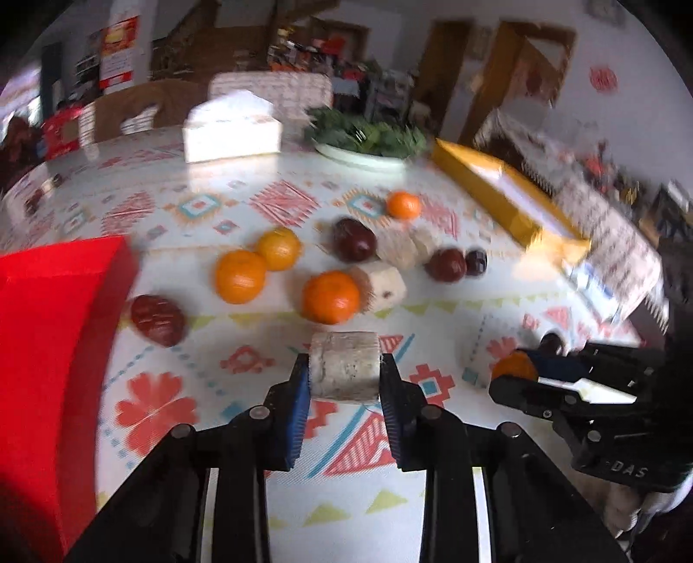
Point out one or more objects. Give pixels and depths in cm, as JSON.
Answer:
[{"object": "pale cut chunk", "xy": [344, 362], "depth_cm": 11.1}]

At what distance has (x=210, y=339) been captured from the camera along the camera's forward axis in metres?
0.147

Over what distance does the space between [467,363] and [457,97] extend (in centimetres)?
328.1

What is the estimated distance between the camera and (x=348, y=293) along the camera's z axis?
0.159m

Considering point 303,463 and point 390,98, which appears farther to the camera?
point 390,98

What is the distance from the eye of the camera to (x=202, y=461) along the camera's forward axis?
65 mm

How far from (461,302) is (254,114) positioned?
37.7 cm

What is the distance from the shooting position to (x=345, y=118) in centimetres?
36.4

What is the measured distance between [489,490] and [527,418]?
0.430 feet

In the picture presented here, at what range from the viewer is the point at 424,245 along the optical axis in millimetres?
214

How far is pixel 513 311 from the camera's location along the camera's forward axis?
21.9 centimetres

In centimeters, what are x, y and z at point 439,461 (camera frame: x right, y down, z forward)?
(2.5, 4.5, 5.7)

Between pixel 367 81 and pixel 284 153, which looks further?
pixel 367 81

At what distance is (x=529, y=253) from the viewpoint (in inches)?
12.24

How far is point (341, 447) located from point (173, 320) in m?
0.115

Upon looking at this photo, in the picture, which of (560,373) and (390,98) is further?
(390,98)

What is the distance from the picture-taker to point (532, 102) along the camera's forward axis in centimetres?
105.8

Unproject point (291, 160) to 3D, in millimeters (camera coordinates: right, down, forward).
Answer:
(-78, -190, 346)
